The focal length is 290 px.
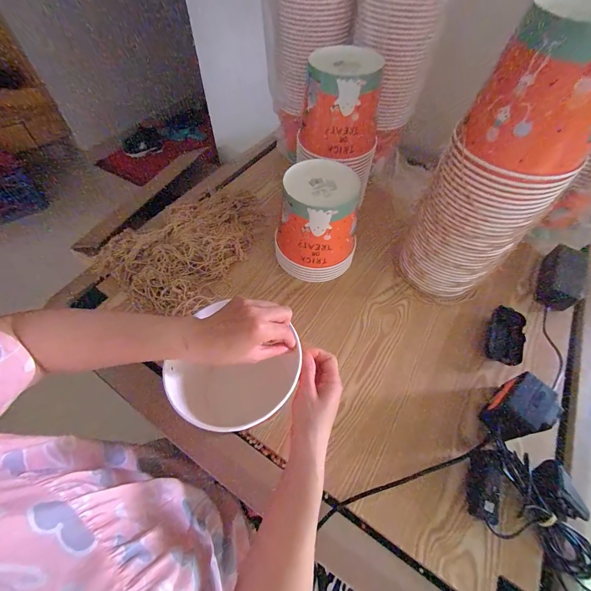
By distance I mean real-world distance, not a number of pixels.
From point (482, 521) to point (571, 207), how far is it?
1.859 ft

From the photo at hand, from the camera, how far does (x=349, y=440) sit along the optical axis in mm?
422

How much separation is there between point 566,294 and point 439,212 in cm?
31.9

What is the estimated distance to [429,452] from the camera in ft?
1.343

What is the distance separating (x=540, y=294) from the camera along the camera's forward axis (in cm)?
55.0

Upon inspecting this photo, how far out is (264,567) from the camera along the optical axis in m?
0.304

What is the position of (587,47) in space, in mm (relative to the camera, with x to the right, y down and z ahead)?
(267, -227, 261)

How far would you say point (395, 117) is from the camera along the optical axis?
0.635 meters

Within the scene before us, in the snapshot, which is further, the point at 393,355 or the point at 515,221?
the point at 393,355

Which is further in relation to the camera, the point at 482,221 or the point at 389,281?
the point at 389,281

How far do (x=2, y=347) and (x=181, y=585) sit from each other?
0.284m

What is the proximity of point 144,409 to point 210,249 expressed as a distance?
30.0 cm

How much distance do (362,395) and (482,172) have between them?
1.167ft

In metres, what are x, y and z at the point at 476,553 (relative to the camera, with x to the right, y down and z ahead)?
(0.224, 0.318, 0.353)

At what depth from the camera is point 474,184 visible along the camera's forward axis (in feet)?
1.257

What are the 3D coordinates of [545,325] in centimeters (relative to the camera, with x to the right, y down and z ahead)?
(46.2, 5.5, 52.8)

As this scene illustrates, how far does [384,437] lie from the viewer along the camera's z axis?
42.4cm

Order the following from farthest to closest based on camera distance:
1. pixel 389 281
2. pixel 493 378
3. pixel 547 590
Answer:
1. pixel 389 281
2. pixel 493 378
3. pixel 547 590

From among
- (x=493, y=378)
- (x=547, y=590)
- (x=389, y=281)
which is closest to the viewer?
(x=547, y=590)

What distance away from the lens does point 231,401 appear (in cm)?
39.4

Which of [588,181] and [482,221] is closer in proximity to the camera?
[482,221]

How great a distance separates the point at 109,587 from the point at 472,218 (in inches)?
22.16

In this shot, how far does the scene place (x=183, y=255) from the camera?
552 mm
